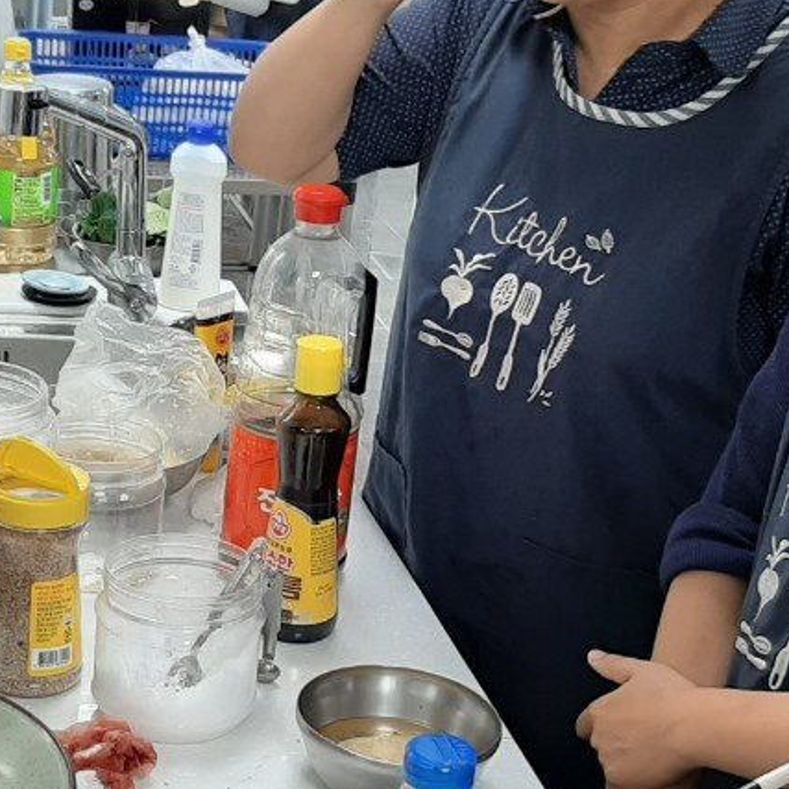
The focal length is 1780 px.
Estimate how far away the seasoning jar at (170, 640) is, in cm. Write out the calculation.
Edges: (181, 535), (181, 743)
Real size ≈ 14.5 cm
Size in pixels = 743 - 535 = 208 px
Depth = focal length * real size / size in pixels = 1780 * 14.5 / 208 = 124.1 cm
